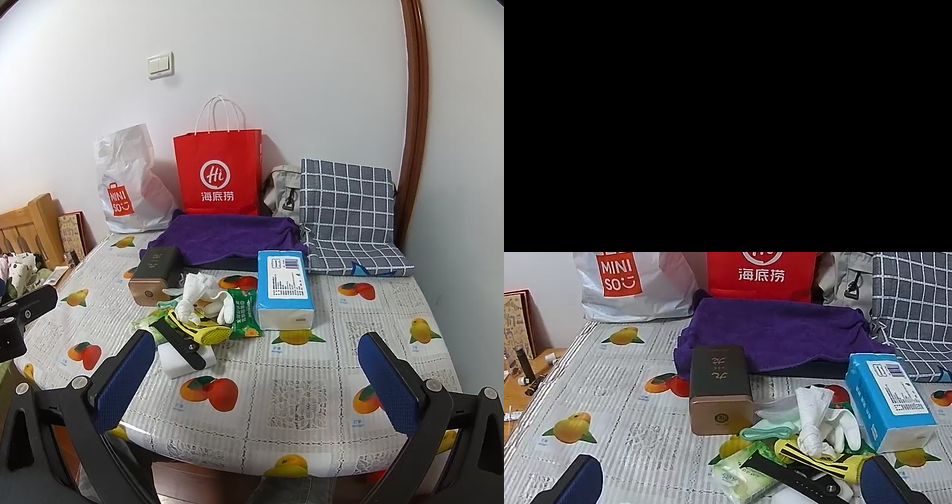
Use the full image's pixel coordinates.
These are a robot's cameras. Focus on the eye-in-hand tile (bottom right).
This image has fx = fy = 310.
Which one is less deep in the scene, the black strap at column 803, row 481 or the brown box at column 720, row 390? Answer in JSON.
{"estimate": "black strap"}

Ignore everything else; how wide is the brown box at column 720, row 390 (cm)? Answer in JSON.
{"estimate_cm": 7.7}

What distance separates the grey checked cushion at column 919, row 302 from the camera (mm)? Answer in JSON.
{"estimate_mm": 570}

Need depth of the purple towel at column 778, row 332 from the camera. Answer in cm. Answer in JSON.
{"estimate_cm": 60.8}

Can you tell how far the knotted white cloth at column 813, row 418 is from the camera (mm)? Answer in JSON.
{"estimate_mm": 334}

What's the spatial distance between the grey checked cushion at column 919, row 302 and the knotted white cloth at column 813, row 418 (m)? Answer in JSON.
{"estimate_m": 0.439}

